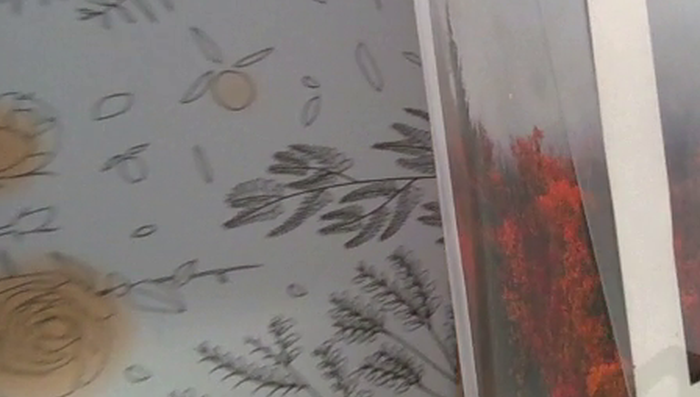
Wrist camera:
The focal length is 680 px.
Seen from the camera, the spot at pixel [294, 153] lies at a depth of 6.6 in.
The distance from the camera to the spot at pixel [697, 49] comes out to 8.3 in.
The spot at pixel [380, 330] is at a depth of 6.7 in.
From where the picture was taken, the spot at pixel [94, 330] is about 5.9 in away.
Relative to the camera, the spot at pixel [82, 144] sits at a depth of 6.0 in.
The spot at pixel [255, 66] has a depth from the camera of 6.5 in.
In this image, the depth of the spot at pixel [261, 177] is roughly 6.5 in.
